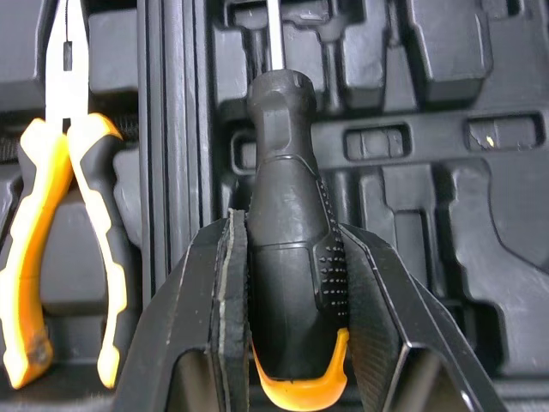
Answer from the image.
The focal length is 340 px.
Q: closer one? pixel [509, 330] / pixel [22, 15]
A: pixel [509, 330]
Q: If you measured straight from pixel [22, 15] to pixel [316, 286] with a ruler, what would you get? Answer in inches. Leave out the unit.
A: 6.1
Q: What distance is pixel [226, 117] from the camera at? Answer in inches. Leave out the unit.
A: 4.7
